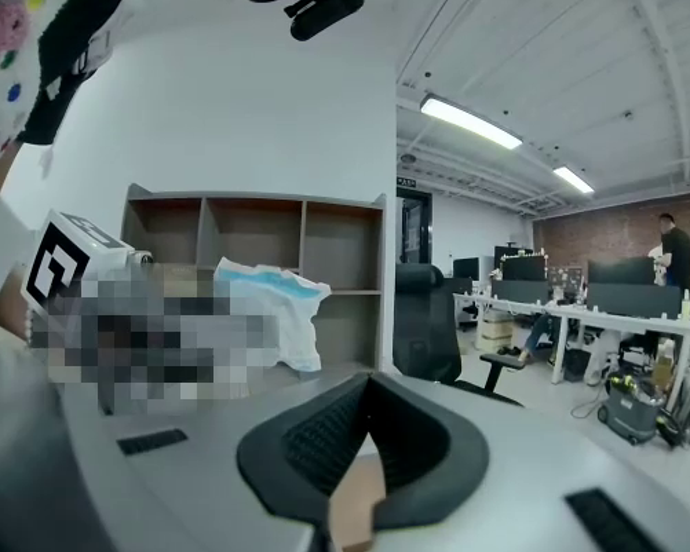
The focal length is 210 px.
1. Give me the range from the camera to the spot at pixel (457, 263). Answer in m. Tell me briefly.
3.21m from the camera.
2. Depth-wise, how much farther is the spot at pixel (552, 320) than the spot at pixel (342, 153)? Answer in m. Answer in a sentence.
The spot at pixel (552, 320) sits 1.03m further back.
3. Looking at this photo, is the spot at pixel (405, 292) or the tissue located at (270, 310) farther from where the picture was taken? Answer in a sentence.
The spot at pixel (405, 292) is farther.
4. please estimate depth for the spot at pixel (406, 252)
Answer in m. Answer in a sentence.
It's roughly 4.05m from the lens.
